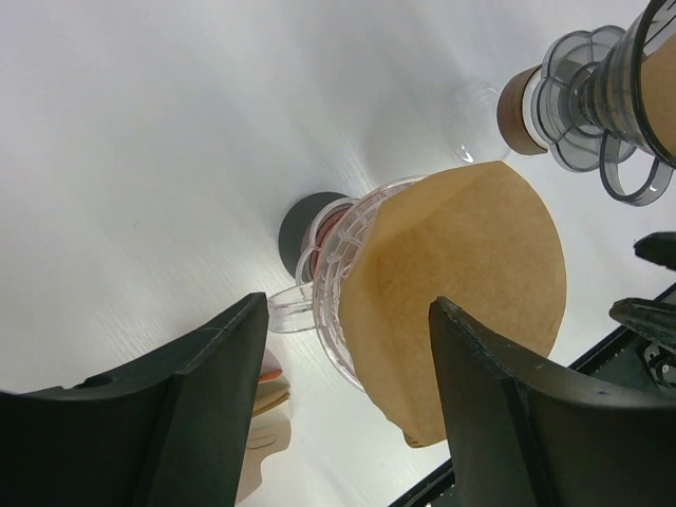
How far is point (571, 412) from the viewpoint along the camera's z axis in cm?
5.4

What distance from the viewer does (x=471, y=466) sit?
9.8cm

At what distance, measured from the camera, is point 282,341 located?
38.6cm

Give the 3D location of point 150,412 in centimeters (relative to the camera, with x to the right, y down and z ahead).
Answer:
(-3.0, 2.5, 6.4)

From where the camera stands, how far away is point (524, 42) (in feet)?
1.335

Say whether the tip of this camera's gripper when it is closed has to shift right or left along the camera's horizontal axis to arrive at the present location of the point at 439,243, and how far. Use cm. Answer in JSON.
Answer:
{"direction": "right", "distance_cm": 3.7}

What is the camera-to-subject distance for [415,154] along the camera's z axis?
0.394 m

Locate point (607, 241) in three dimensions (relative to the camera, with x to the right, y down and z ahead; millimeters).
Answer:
(302, -15, 466)

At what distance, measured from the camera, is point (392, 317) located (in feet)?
0.517

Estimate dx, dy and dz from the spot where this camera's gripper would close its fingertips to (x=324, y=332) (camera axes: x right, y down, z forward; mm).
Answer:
(-9, 16, 36)

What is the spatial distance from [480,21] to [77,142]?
37.4 cm

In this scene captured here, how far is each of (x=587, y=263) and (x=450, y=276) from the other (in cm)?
38.0

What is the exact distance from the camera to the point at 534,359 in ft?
0.290

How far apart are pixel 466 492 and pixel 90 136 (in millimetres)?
355

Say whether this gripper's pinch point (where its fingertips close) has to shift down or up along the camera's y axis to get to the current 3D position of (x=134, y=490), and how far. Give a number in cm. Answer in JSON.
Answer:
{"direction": "down", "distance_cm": 1.9}

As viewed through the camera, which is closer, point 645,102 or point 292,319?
point 645,102

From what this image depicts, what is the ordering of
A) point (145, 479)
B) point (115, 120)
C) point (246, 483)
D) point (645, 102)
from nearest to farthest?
point (145, 479)
point (645, 102)
point (246, 483)
point (115, 120)

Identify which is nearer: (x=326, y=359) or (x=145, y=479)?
(x=145, y=479)

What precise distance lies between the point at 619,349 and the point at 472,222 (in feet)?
1.464

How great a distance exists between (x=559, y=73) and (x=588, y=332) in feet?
1.084

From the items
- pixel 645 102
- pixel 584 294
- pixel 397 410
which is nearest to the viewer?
pixel 397 410

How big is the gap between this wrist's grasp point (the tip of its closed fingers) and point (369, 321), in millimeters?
12

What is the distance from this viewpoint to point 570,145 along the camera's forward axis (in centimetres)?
27.6

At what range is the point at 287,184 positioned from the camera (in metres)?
0.368

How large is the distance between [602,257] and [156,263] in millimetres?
470

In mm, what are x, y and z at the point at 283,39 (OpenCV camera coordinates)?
(-51, -184, 351)

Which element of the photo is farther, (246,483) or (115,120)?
(115,120)
